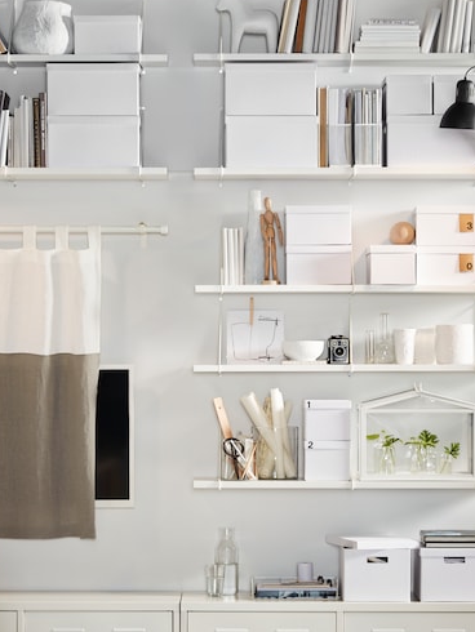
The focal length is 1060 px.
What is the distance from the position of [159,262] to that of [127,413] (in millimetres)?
558

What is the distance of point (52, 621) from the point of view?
3.49m

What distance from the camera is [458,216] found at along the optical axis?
3.78 metres

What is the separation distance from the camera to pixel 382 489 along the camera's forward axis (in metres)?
3.80

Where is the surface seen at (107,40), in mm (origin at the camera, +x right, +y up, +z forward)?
(-456, 966, 3774)

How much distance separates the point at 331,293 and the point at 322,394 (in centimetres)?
37

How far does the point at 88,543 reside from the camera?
377cm

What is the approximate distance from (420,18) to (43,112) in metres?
1.40

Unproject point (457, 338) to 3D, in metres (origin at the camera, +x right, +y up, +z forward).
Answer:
(0.76, -0.08, 3.71)

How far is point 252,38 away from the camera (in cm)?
387

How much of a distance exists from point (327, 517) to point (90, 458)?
34.5 inches

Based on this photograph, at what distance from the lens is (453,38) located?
3.85 metres

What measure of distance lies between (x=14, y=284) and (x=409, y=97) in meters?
1.54

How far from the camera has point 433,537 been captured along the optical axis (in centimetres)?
361

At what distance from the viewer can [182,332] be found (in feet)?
12.6

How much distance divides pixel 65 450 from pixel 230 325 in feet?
2.42

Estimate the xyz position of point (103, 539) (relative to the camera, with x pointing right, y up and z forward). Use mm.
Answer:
(-481, -806, 3771)

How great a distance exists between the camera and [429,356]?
150 inches
